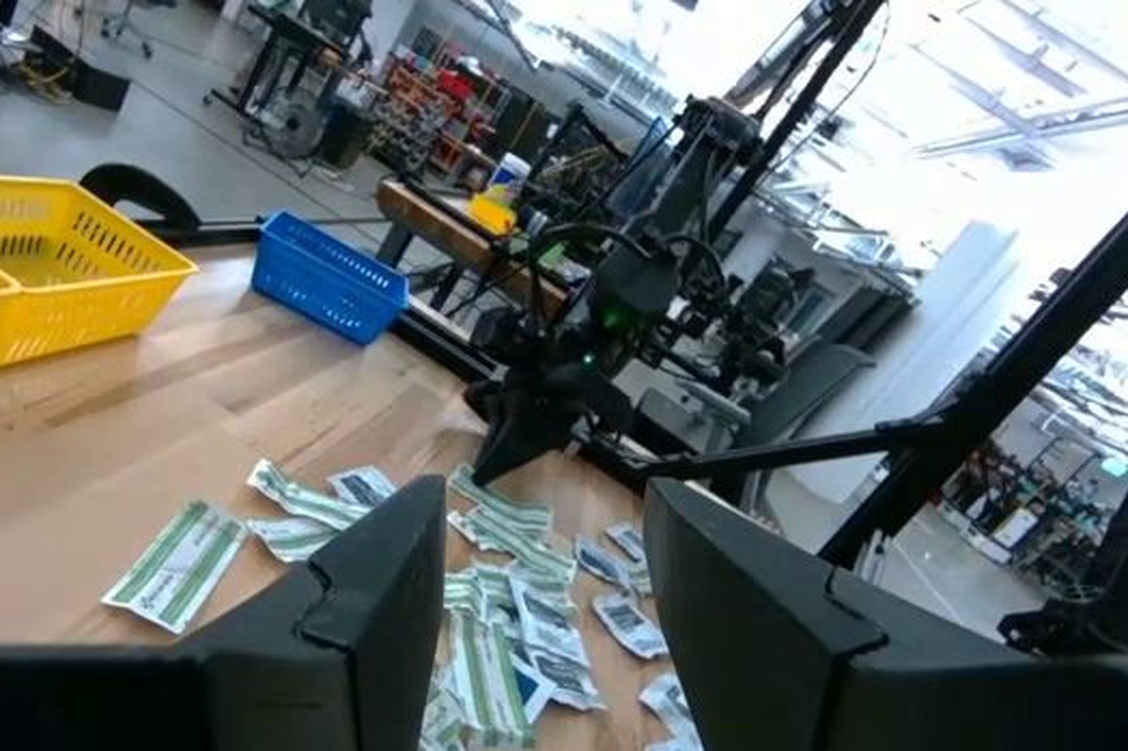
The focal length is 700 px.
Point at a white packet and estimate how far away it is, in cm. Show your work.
Position in the image: (633, 627)
Endpoints: (603, 597), (657, 655)
Span in the image = sqrt((657 - 603)**2 + (655 - 597)**2) = 79 px
Actual span ~ 5.3 cm
Distance = focal length * actual span / span in the image = 700 * 5.3 / 79 = 47.0 cm
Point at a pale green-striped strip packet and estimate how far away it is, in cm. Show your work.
Position in the image: (168, 582)
Endpoints: (151, 546), (210, 589)
Span in the image = sqrt((210 - 151)**2 + (589 - 546)**2) = 73 px
Actual span ~ 3.4 cm
Distance = focal length * actual span / span in the image = 700 * 3.4 / 73 = 32.6 cm
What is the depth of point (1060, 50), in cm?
345.6
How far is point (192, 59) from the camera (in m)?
4.646
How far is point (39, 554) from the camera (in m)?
0.282
